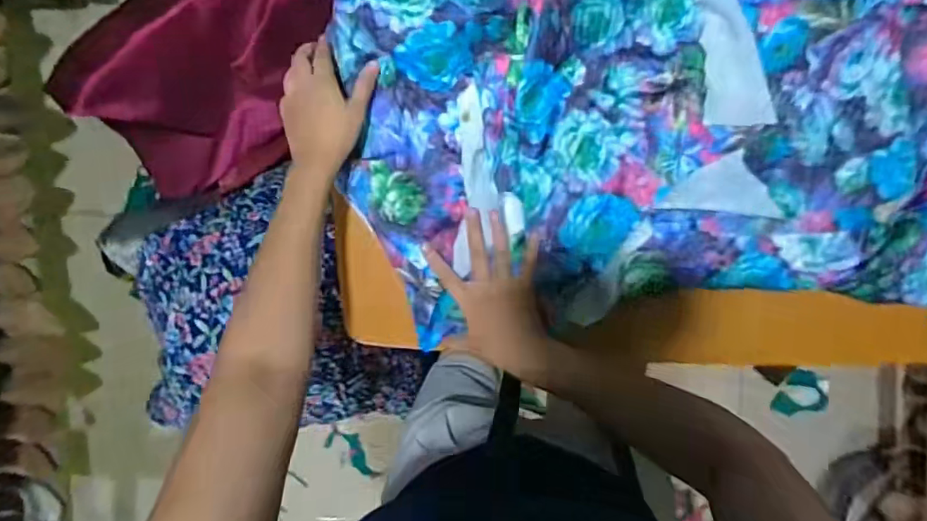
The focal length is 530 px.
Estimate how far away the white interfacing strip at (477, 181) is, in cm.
52.8
